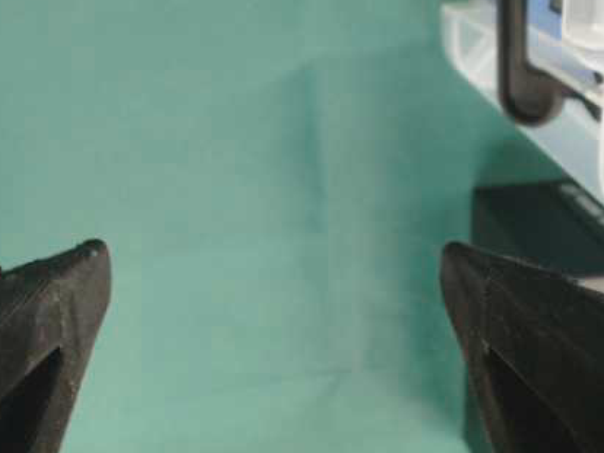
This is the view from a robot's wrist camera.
the surface at 412,420/the surface at 394,166 farther from lens: the surface at 412,420
the surface at 97,131/the surface at 359,332 farther from lens: the surface at 359,332
distance from camera to the surface at 218,125: 38cm
camera depth of the surface at 256,286: 42cm
estimated depth of the surface at 291,305: 43cm
Euclidean the surface at 394,166–the surface at 291,305: 8cm
the surface at 218,125 distance from the surface at 412,420: 19cm
